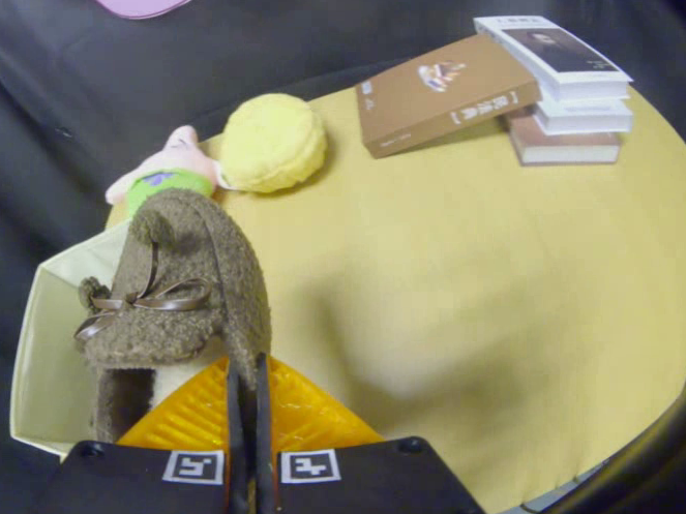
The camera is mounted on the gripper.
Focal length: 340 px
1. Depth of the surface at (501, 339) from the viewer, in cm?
32 cm
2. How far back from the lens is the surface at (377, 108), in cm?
47 cm
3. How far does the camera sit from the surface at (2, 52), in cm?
31 cm
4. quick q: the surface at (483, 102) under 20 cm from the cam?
no
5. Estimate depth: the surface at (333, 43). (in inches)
23 in
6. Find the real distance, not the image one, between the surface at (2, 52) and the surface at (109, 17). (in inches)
12 in
